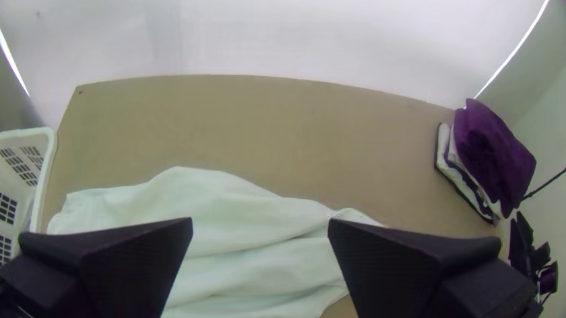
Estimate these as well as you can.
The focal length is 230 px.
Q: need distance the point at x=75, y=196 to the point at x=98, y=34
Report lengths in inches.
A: Around 17.0 in, point to point.
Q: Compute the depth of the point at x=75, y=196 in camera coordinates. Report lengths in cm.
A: I'd say 25.7 cm.
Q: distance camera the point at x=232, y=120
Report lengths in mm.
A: The camera is 414 mm from the point at x=232, y=120.
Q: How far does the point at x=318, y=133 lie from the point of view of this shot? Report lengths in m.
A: About 0.451 m from the camera.
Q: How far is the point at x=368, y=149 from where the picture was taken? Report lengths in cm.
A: Close to 46.7 cm.
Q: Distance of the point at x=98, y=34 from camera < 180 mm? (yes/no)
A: No
